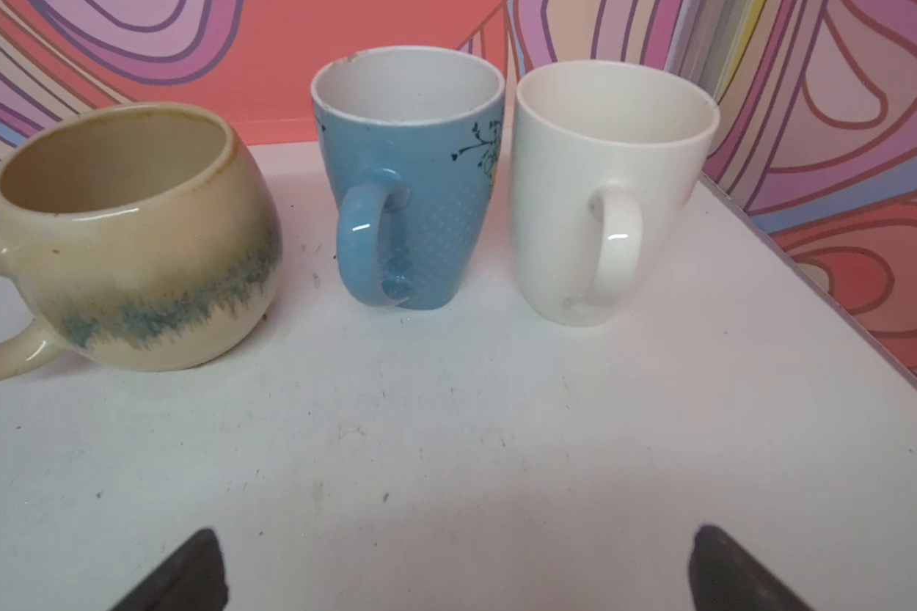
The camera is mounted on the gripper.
Q: Should the hand be moved left or right to match up with the speckled cream mug at <131, 240>?
A: left
Q: Forward gap along the tool axis between gripper tips and the speckled cream mug at <131, 240>? Give it in millimeters. Leave out the unit.
A: 95
Q: What's the vertical misalignment between the gripper heading and the speckled cream mug at <131, 240>, seen in the wrist cam? Give it in millimeters. Leave out the unit. Use signs: + is up.
A: +21
